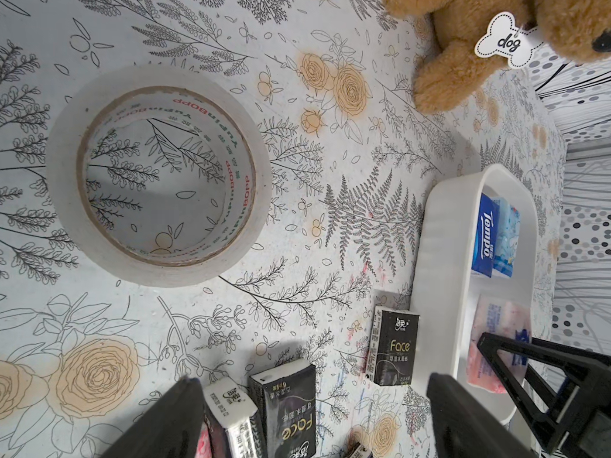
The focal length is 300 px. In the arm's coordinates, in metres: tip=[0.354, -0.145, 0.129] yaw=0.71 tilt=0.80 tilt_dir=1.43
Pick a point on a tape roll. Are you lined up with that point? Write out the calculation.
Tape roll: pixel (157, 176)
Where the gripper would land if lowered vertically: (197, 309)
Gap right in the picture ~ -0.024 m
Gap up in the picture ~ 0.079 m
Picture right, in the arm's axes = (cos(yaw), sin(yaw)) = (cos(0.71), sin(0.71)) = (0.758, 0.652)
Picture up, in the arm's axes = (-sin(yaw), cos(yaw)) = (-0.652, 0.758)
Move = gap right * picture right + gap up * picture up = -0.024 * (0.758, 0.652) + 0.079 * (-0.652, 0.758) = (-0.070, 0.044) m
Target = tip + move = (0.354, -0.145) + (-0.070, 0.044) = (0.284, -0.101) m
Distance to move = sqrt((-0.070)**2 + 0.044**2) = 0.083 m
Lined up (within 0.02 m)? 0.083 >= 0.02, so no
